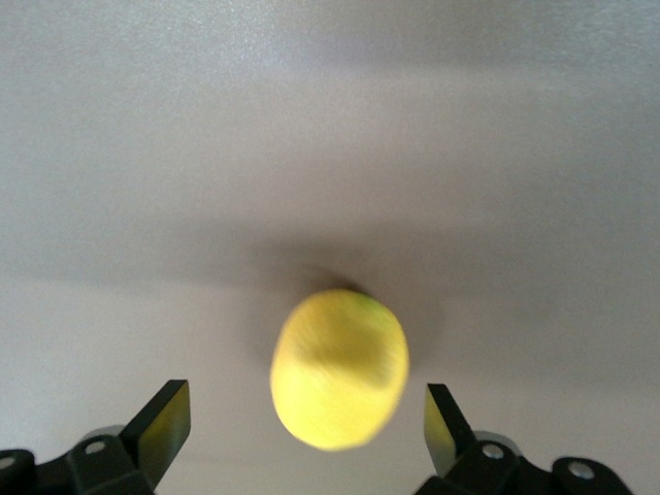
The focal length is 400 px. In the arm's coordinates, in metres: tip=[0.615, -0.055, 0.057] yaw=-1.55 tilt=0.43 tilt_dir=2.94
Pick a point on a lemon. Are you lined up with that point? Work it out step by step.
Lemon: at (340, 360)
Where the gripper would land: (309, 394)
Error right in the picture: about 0.013 m
Error up in the picture: about 0.014 m
Picture right, in the arm's axes = (cos(yaw), sin(yaw)) = (cos(-1.55), sin(-1.55)) = (0.021, -1.000)
Picture up, in the arm's axes = (-sin(yaw), cos(yaw)) = (1.000, 0.021)
Move = error right * picture right + error up * picture up = 0.013 * (0.021, -1.000) + 0.014 * (1.000, 0.021) = (0.014, -0.013) m
New position = tip + move = (0.615, -0.055) + (0.014, -0.013) = (0.629, -0.068) m
Length of the move = sqrt(0.014^2 + (-0.013)^2) = 0.019 m
Lined up (within 0.02 m)? 0.019 < 0.02, so yes
